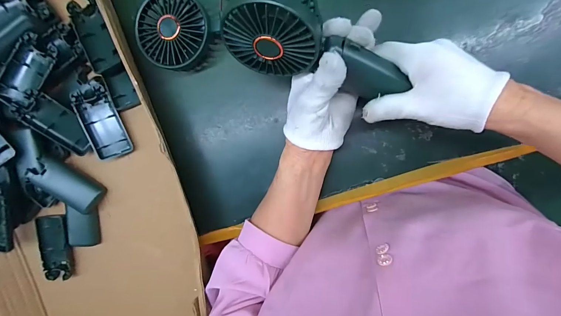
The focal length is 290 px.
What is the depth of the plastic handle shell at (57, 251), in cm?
42.8
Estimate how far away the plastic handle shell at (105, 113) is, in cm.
38.7
